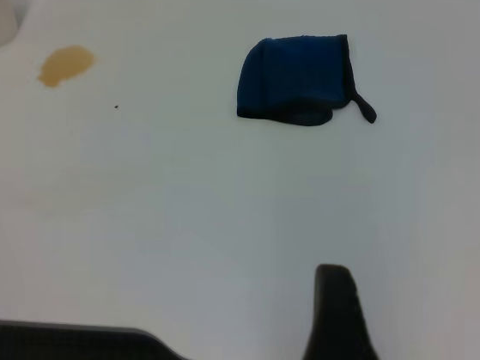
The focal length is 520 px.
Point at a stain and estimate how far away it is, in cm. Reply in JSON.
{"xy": [66, 64], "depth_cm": 63.6}
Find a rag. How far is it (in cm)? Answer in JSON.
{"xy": [296, 82], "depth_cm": 60.4}
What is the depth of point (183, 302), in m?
0.481
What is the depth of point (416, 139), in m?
0.574
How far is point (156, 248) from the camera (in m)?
0.509
